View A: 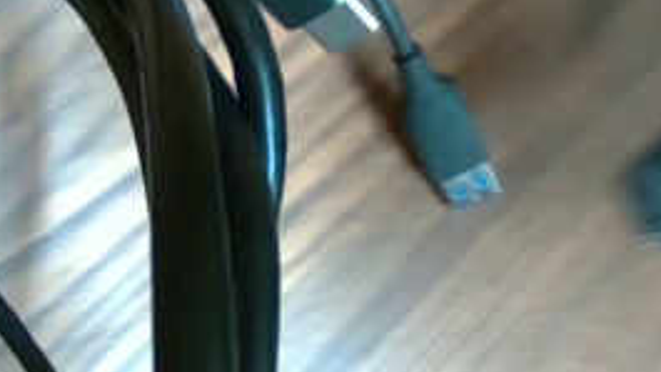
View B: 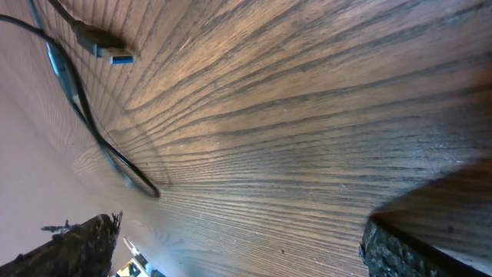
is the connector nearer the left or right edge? left
